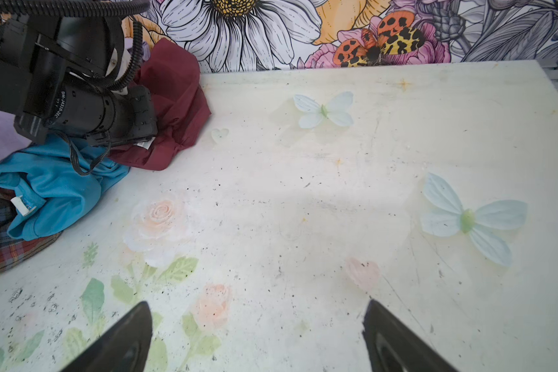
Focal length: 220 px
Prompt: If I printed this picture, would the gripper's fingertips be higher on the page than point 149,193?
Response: no

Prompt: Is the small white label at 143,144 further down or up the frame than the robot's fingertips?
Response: up

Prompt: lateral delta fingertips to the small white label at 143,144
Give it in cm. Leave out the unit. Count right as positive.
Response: -17.5

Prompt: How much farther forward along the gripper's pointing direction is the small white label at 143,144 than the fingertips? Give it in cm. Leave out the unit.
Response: 27.7

